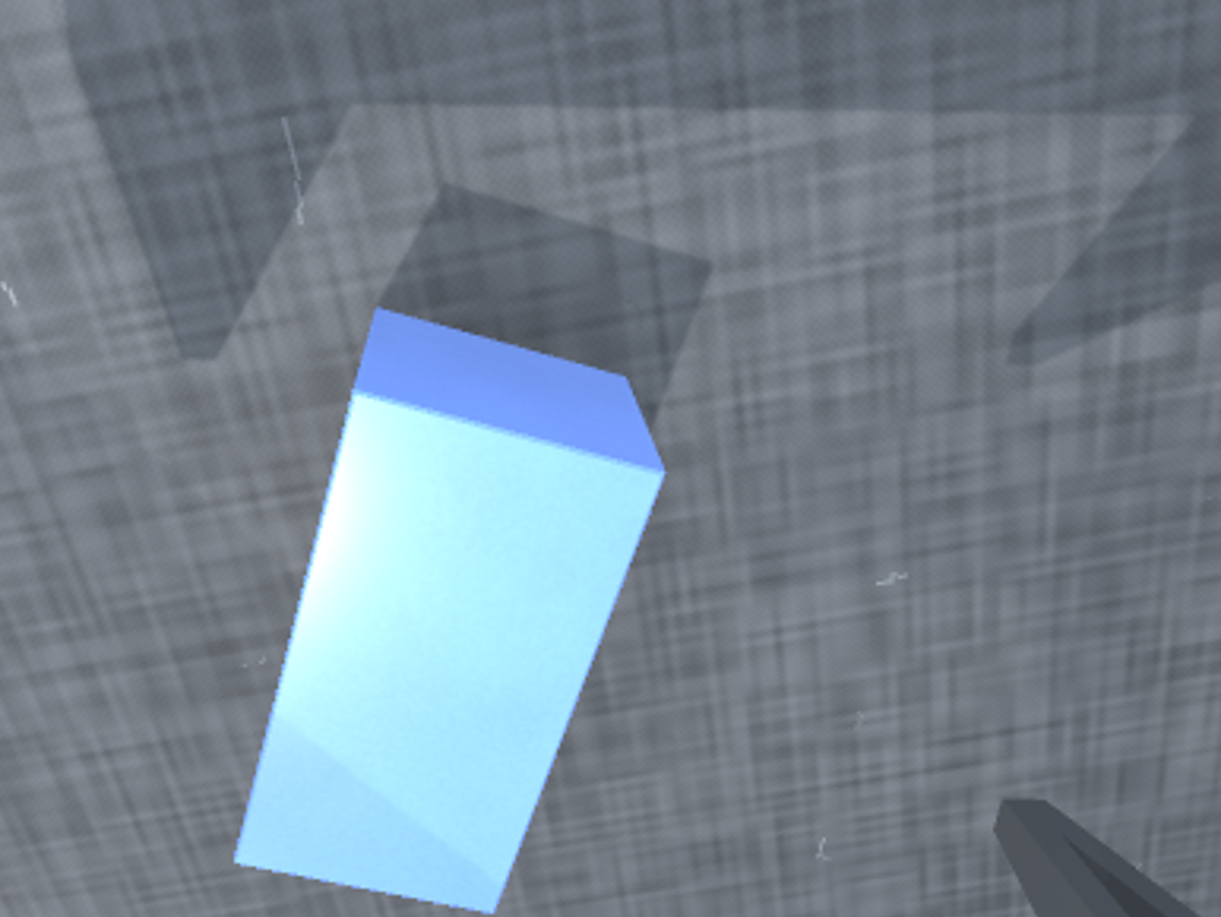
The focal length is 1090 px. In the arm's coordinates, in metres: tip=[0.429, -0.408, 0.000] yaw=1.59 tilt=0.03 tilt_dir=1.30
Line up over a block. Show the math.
Block: at (447, 611)
Spot straight below the gripper: (483, 654)
Error right in the picture ~ -0.004 m
Error up in the picture ~ 0.006 m
Picture right, in the arm's axes = (cos(yaw), sin(yaw)) = (cos(1.59), sin(1.59)) = (-0.019, 1.000)
Picture up, in the arm's axes = (-sin(yaw), cos(yaw)) = (-1.000, -0.019)
Move = error right * picture right + error up * picture up = -0.004 * (-0.019, 1.000) + 0.006 * (-1.000, -0.019) = (-0.006, -0.004) m
New position = tip + move = (0.429, -0.408) + (-0.006, -0.004) = (0.423, -0.412) m
Length of the move = sqrt((-0.006)**2 + (-0.004)**2) = 0.007 m
Lined up before moving (within 0.02 m)? 0.007 < 0.02, so yes
